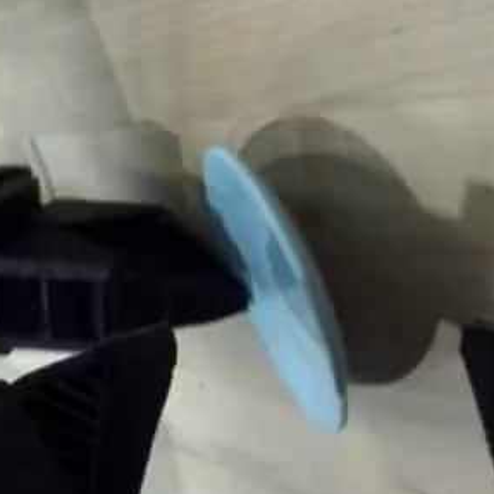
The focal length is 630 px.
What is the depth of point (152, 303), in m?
0.253
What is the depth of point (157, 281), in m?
0.253
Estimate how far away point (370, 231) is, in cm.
23.6
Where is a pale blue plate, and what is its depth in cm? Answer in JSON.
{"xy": [265, 252], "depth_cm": 24.4}
